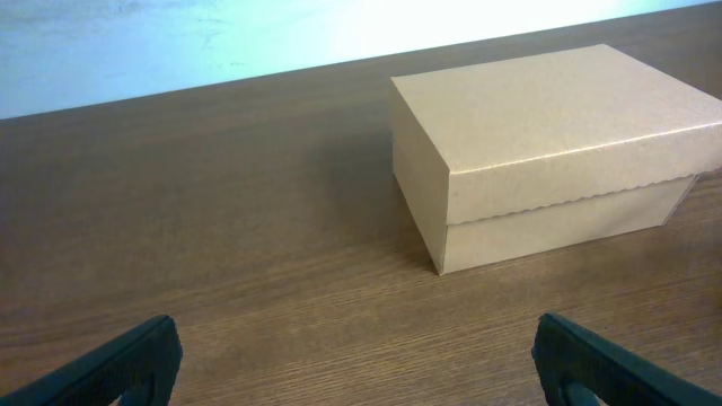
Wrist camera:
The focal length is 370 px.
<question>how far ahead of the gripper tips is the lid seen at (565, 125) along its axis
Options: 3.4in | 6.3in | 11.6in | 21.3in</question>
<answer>6.3in</answer>
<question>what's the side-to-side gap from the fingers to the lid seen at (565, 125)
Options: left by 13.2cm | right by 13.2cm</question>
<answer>right by 13.2cm</answer>
